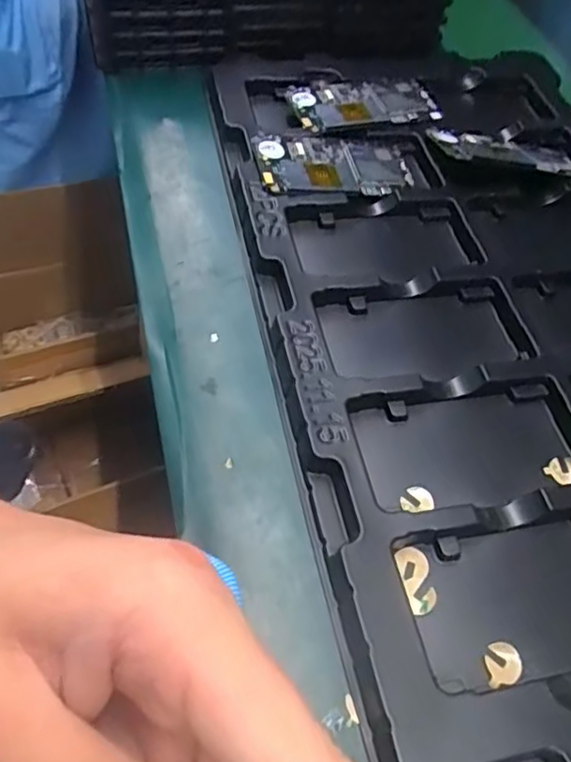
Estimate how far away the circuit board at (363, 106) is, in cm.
52.7
